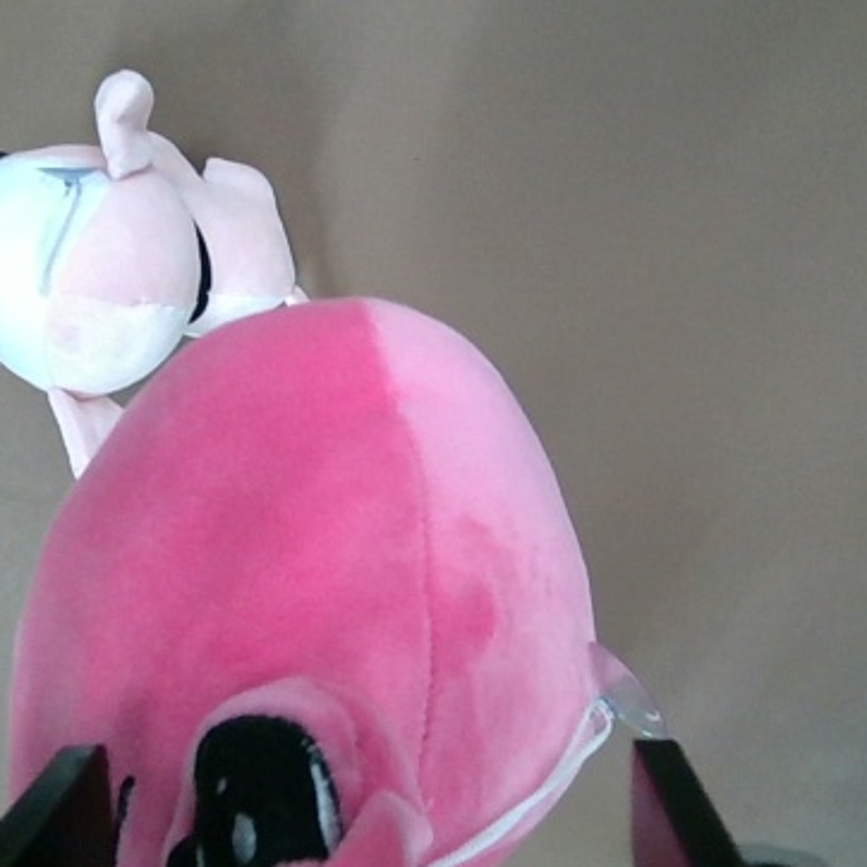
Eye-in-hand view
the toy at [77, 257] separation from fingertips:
26.0 centimeters.
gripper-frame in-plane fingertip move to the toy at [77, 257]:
Left: 12.3 centimeters, up: 10.0 centimeters.
